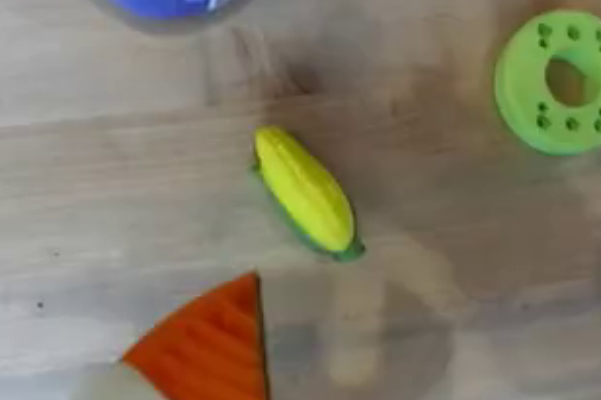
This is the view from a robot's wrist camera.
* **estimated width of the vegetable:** 0.035 metres
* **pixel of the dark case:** no dark case in this image
